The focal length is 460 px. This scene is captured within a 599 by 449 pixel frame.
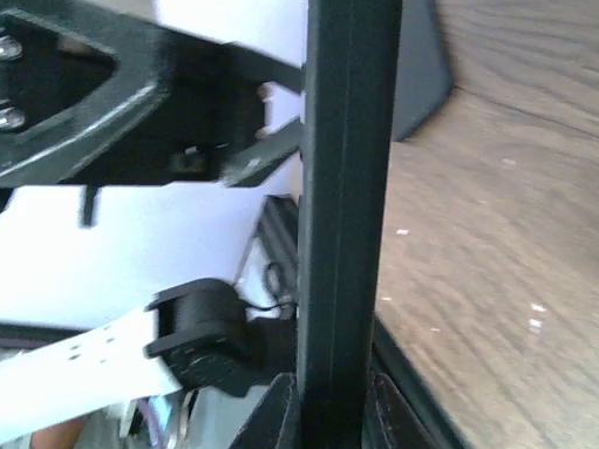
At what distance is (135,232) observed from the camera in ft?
2.181

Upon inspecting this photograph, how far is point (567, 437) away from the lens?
20.8 centimetres

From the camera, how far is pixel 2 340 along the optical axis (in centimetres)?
66.2

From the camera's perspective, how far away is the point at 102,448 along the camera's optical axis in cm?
138.8

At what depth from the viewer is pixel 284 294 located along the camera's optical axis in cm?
53.4

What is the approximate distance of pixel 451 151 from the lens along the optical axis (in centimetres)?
32.8

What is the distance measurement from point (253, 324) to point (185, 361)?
72 millimetres

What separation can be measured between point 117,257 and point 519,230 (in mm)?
572

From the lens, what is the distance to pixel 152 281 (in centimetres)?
70.8

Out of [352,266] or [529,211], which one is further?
[529,211]

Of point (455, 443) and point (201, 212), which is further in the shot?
point (201, 212)

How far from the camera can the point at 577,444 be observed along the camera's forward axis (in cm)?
20.3

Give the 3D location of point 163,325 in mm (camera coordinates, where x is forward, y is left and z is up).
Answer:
(375, 110, -82)

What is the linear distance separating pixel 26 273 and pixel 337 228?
694mm

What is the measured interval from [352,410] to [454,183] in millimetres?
266

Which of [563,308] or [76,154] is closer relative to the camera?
[76,154]

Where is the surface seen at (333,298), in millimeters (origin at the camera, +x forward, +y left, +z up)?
(74, -6, -12)

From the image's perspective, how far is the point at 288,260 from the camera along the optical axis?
1.820ft

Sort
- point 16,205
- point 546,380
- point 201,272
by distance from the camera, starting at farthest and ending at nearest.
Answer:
point 201,272 > point 16,205 > point 546,380

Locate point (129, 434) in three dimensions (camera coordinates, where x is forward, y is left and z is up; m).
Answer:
(1.357, 0.502, -0.621)

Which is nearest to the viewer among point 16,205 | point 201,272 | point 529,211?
point 529,211

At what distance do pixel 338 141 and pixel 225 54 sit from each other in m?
0.161

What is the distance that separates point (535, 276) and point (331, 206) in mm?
215
